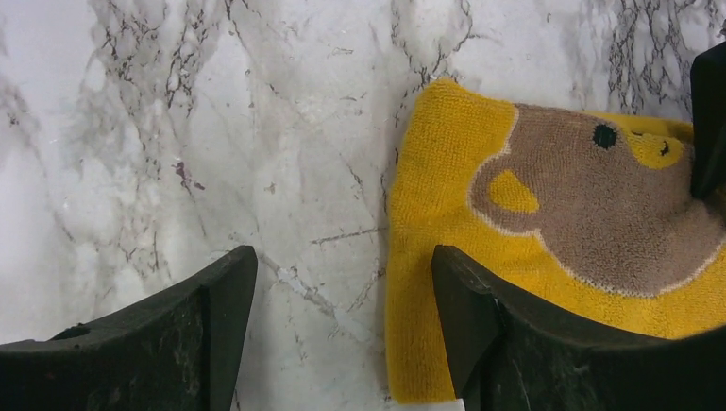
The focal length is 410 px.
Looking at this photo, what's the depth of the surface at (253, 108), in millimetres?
171mm.
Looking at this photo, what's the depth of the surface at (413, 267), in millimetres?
163mm.
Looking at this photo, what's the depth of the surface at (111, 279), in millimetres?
148mm.
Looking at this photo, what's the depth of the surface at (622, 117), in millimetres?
198mm.
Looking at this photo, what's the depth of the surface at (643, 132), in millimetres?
194mm.
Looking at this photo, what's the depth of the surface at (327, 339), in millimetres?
161mm.
